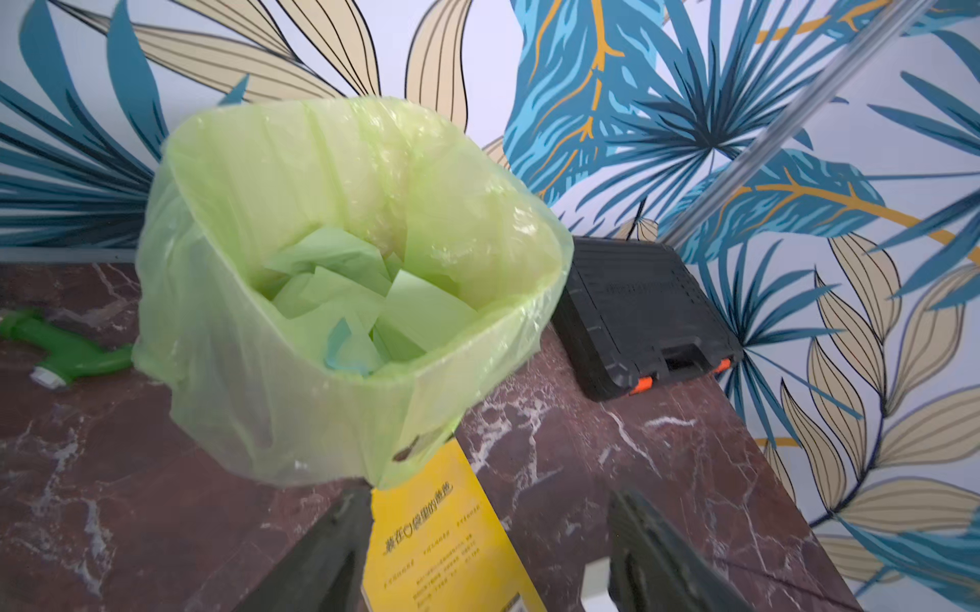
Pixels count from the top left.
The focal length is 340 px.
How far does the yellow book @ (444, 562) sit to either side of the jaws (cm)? 4.4 left
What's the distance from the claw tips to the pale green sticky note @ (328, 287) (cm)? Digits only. 27.2
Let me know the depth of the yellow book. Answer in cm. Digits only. 33.9
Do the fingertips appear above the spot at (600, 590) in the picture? yes
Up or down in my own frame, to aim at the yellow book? down
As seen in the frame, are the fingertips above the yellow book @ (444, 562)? yes
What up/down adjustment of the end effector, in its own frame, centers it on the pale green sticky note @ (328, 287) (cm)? 4.1 down
